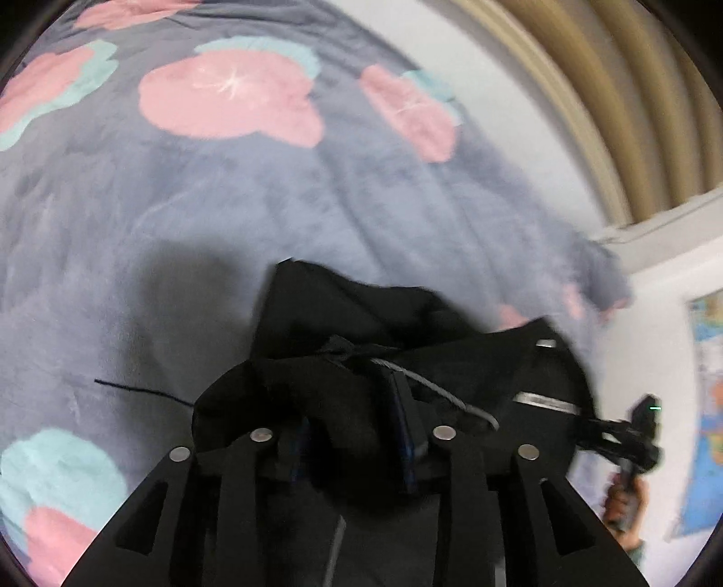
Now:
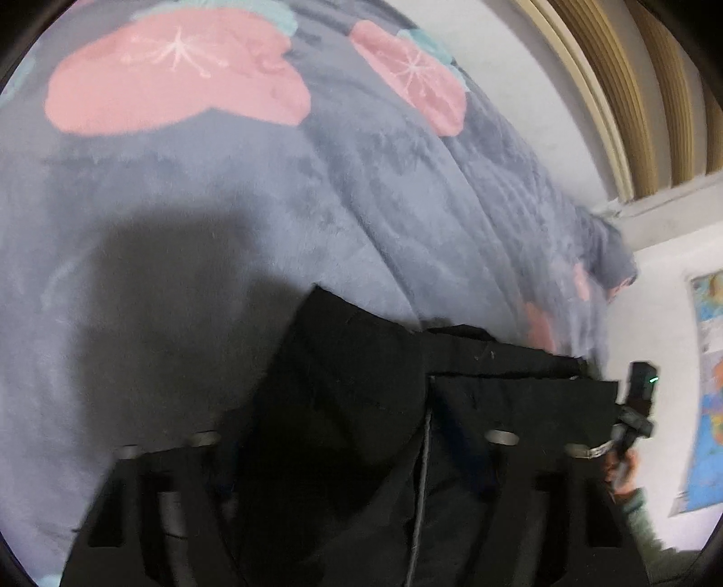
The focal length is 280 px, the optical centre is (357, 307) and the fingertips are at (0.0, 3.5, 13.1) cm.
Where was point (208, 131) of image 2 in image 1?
[253, 147]
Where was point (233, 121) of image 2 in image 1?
[269, 142]
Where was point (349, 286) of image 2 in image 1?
[330, 262]
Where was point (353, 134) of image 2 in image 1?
[351, 156]
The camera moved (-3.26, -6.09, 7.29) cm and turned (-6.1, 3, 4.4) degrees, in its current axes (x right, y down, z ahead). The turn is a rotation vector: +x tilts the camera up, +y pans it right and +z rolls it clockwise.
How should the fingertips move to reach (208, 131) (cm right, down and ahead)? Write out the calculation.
Same point in image 1: (253, 147)
Lens distortion: large, but it has little effect on this depth
Without the rotation = (253, 147) rotated by (6.1, -3, -4.4) degrees = (213, 110)
Shift in y = 110 - 131 = -21 px
Pixels from centre = 110 - 307 = -197 px
Depth = (focal length × move down - pixels from centre × move ahead) / shift = (280 × (-6.09) - (-197) × 7.29) / (-21) = (-1705.2 - (-1436.13)) / (-21) = -269.07 / (-21) = 12.8 cm
Right of the camera ≈ -9.1 cm
Down from the camera ≈ -10.8 cm
Offset = (right, down, depth) - fingertips = (-9.1, -10.8, 12.8) - (0.0, 3.5, 13.1) = (-9.1, -14.3, -0.3) cm
Is that point where the fingertips would close? no
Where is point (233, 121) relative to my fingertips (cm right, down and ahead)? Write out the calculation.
Same point in image 1: (269, 142)
Lens distortion: large, but it has little effect on this depth
Without the rotation = (269, 142) rotated by (6.1, -3, -4.4) degrees = (231, 104)
Shift in y = 104 - 121 = -17 px
Pixels from centre = 104 - 307 = -203 px
Depth = (focal length × move down - pixels from centre × move ahead) / shift = (280 × (-6.09) - (-203) × 7.29) / (-17) = (-1705.2 - (-1479.87)) / (-17) = -225.33 / (-17) = 13.3 cm
Right of the camera ≈ -7.8 cm
Down from the camera ≈ -11.5 cm
Offset = (right, down, depth) - fingertips = (-7.8, -11.5, 13.3) - (0.0, 3.5, 13.1) = (-7.8, -15.0, 0.2) cm
Is that point where the fingertips would close? no
